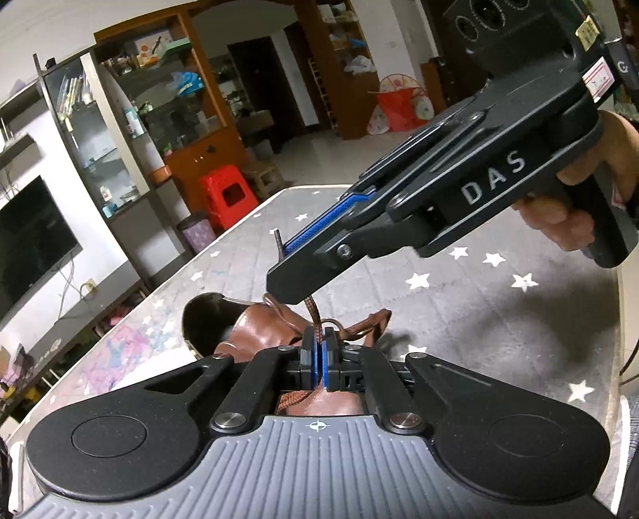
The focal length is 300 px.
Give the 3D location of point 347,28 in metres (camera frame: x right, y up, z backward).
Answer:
(0.392, 3.044, -2.968)

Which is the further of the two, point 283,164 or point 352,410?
point 283,164

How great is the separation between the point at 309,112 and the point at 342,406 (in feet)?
16.26

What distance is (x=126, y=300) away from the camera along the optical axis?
1.60m

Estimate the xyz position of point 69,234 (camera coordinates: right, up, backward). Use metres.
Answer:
(-1.767, 0.208, -1.570)

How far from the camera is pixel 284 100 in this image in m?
4.38

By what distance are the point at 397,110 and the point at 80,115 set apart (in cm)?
319.3

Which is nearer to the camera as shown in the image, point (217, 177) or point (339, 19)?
point (217, 177)

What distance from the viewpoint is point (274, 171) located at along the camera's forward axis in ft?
8.01

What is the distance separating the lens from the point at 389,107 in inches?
124.91

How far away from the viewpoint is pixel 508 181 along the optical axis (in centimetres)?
7.3

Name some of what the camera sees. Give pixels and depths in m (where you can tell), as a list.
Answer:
- grey star-patterned table (499, 319): 0.225 m
- brown lace (312, 310)
- brown leather shoe (256, 331): 0.204 m
- red stool (228, 192): 2.160 m

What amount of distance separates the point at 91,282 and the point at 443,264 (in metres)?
2.34

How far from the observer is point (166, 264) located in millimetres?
2065

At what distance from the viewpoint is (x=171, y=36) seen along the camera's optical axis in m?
1.81

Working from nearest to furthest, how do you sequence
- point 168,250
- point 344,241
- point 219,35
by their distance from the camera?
point 344,241, point 168,250, point 219,35

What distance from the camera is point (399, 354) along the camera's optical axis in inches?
9.47

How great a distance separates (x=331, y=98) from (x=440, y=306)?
3.78 m
